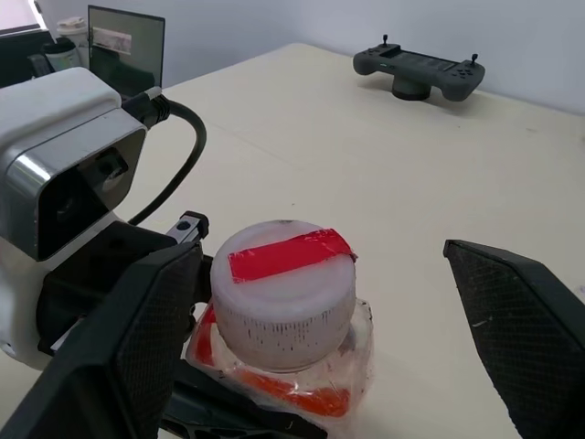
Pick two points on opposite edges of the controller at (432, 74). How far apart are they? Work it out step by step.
True size ≈ 20.9 cm
Endpoints: (354, 58), (477, 84)
Apparent size = √((477 - 354)² + (84 - 58)²) = 126 px
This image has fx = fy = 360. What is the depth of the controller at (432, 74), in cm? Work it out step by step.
Distance = focal length × true size / apparent size = 360 × 20.9 / 126 = 59.7 cm
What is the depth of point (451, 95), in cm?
53.5
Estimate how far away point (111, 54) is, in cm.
96.8
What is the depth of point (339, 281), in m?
0.101
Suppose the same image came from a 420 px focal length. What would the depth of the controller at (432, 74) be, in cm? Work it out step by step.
Distance = focal length × true size / apparent size = 420 × 20.9 / 126 = 69.7 cm
